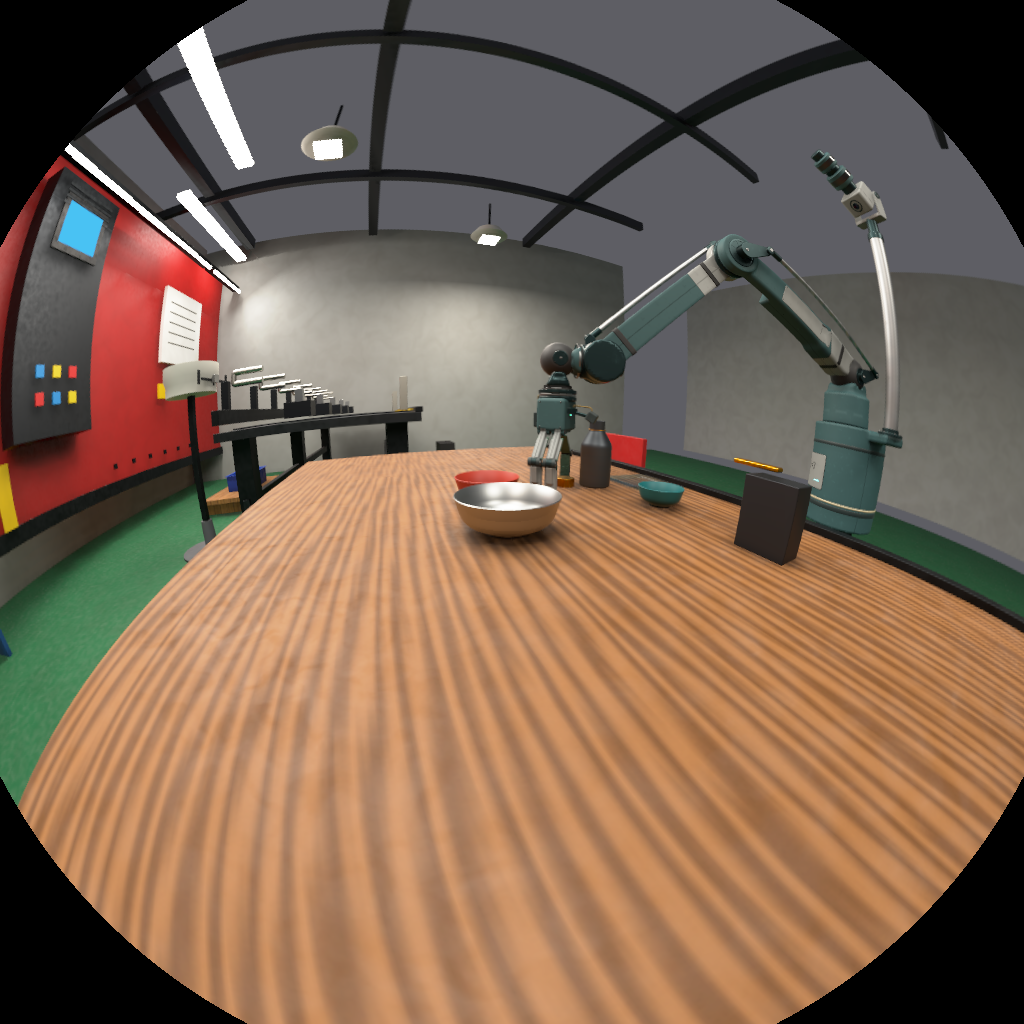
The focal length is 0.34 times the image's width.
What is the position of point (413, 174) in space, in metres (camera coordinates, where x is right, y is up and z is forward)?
(-1.302, 4.460, 2.903)

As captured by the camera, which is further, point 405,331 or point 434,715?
point 405,331

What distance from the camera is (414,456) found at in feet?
4.568

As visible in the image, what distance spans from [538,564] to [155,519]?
4.985m

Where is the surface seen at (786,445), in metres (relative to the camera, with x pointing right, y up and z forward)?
(6.030, 1.461, 5.869)

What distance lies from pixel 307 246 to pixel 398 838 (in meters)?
7.560

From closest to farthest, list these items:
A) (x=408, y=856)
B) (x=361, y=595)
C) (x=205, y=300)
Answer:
1. (x=408, y=856)
2. (x=361, y=595)
3. (x=205, y=300)

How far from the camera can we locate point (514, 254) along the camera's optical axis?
18.770 ft

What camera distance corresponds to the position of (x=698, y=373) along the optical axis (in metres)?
7.936

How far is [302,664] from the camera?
0.775 ft

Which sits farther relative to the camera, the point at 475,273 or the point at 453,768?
the point at 475,273

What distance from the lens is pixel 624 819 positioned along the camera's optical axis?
0.416 ft

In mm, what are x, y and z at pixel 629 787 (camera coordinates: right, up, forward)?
(67, -158, 147)

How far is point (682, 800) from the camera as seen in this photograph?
131 millimetres

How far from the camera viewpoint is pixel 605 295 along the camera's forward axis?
6646 mm

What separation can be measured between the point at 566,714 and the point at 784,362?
864.9 centimetres

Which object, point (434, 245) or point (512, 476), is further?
point (434, 245)

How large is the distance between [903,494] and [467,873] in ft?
25.648

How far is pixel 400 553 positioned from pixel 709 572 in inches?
16.61

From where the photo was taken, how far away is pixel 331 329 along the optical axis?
198.15 inches

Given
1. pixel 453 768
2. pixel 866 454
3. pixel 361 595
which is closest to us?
pixel 453 768

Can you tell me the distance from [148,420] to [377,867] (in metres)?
5.315

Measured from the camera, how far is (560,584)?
15.33 inches
